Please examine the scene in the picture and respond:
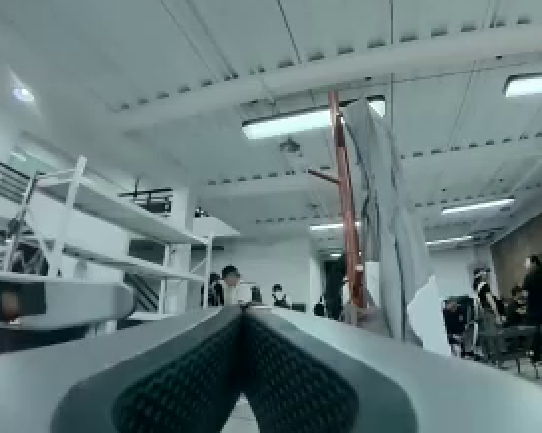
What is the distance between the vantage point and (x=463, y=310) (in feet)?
15.60

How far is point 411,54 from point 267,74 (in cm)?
112.4

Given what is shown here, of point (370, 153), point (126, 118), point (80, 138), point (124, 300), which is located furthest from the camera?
point (80, 138)

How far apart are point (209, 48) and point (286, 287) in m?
4.19

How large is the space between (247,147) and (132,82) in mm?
1482

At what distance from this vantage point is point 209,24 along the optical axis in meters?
1.75

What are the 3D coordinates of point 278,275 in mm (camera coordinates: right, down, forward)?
(141, 1029, 5357)

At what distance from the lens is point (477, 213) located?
209.91 inches

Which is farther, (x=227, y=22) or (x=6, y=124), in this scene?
(x=6, y=124)

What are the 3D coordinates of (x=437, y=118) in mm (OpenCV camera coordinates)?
(1761, -953, 2811)

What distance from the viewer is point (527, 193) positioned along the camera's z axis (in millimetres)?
4631

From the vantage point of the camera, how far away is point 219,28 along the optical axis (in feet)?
5.86

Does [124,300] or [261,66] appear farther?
[261,66]

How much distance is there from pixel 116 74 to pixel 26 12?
0.88 metres

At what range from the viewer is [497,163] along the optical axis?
3.73m

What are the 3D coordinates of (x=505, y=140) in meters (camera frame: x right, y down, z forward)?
(2.940, -0.805, 3.167)

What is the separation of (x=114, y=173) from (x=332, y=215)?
11.800 feet

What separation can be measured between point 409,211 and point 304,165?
3.19 meters

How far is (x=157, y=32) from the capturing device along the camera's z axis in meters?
1.78

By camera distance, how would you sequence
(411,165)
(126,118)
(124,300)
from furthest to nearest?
(411,165) > (126,118) > (124,300)

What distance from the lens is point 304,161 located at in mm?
3689

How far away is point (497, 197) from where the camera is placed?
4730 millimetres

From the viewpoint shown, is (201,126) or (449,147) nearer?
(201,126)
